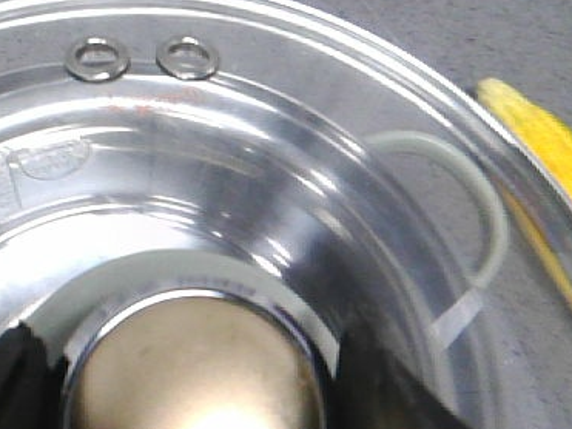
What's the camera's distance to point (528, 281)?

42.2 centimetres

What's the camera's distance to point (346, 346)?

11.6 centimetres

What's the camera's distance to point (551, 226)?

20.4 centimetres

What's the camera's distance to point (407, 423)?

9.5 centimetres

